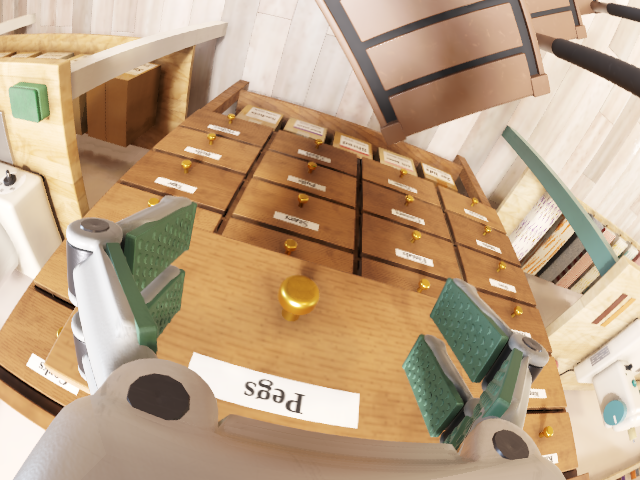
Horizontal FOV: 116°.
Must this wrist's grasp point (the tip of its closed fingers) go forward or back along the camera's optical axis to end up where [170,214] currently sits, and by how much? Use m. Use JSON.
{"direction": "back", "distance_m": 0.032}

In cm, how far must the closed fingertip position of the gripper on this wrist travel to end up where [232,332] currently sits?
6.1

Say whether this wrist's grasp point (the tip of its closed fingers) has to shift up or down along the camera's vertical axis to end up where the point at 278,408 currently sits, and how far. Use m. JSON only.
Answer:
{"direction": "down", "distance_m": 0.058}

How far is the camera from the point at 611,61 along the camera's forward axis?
23.8 centimetres

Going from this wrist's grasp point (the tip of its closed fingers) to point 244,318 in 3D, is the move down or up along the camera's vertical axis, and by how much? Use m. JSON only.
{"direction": "down", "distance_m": 0.020}

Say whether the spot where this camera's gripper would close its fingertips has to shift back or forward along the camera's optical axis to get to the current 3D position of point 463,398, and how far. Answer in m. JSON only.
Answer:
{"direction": "back", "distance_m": 0.026}

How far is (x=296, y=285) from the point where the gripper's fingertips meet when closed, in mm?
39

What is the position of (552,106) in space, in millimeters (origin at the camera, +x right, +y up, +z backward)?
(1021, 586, -1041)

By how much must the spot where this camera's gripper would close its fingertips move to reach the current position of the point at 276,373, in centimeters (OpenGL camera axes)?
(-1.9, -4.5, -2.6)

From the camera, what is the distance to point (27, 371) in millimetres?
257

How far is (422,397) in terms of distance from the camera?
11.6 centimetres

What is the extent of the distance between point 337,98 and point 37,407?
51.22 inches

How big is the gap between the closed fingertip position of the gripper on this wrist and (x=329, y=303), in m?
0.071

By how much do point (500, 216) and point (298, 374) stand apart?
4.016 ft

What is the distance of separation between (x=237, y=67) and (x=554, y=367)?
1.445 metres

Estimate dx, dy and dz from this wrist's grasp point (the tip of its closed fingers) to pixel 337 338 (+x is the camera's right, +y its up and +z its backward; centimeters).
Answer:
(1.4, -3.3, -5.2)

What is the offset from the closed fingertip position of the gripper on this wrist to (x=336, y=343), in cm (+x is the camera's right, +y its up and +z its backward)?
(1.3, -3.6, -4.9)

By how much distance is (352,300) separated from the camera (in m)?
0.202

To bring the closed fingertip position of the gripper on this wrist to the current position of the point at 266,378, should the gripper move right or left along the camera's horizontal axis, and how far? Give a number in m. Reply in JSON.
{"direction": "left", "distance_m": 0.023}

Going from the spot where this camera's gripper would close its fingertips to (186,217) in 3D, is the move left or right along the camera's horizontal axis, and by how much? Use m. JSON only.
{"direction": "left", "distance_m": 0.045}
